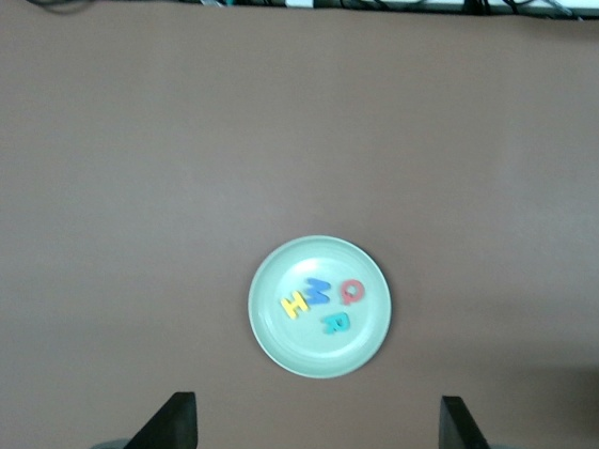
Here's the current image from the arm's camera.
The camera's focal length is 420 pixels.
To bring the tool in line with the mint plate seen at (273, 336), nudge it left.
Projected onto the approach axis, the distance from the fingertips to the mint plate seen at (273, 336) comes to 17 inches.
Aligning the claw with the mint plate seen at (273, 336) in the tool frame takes 4 inches left and 3 inches down.
